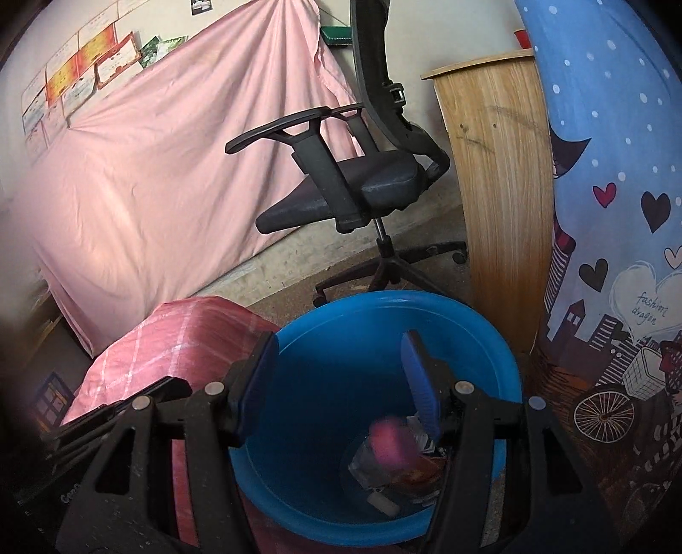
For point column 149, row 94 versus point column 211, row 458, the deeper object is point column 149, row 94.
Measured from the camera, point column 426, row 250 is 90.3cm away.
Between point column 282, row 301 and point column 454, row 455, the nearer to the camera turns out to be point column 454, row 455.
